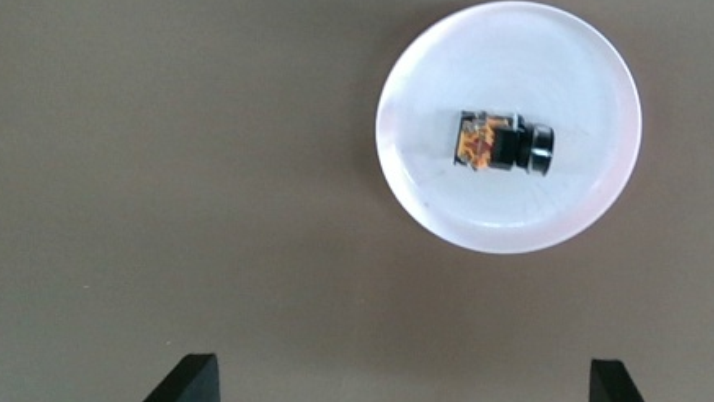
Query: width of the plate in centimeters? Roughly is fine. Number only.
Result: 19
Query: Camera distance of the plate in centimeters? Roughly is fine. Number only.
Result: 44
